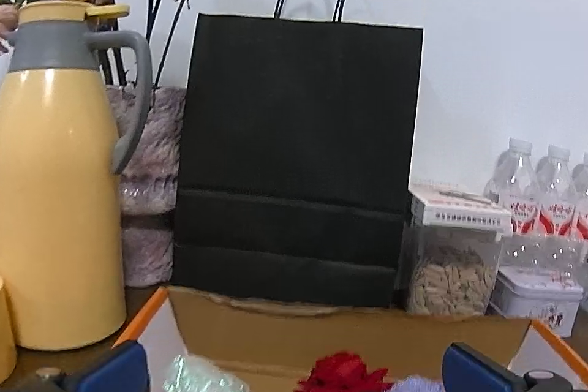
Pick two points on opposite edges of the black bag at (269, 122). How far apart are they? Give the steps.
Real size ≈ 24.8 cm
Opposite edges: (184, 115), (412, 134)
Size in the image = sqrt((412 - 184)^2 + (134 - 115)^2) = 229 px
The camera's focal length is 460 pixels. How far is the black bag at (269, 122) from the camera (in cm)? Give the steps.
Distance = focal length * real size / size in the image = 460 * 24.8 / 229 = 49.8 cm
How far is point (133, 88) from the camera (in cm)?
45.7
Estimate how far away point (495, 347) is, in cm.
37.2
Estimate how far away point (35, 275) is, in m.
0.35
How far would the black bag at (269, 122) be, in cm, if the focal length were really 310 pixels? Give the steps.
Distance = focal length * real size / size in the image = 310 * 24.8 / 229 = 33.6 cm
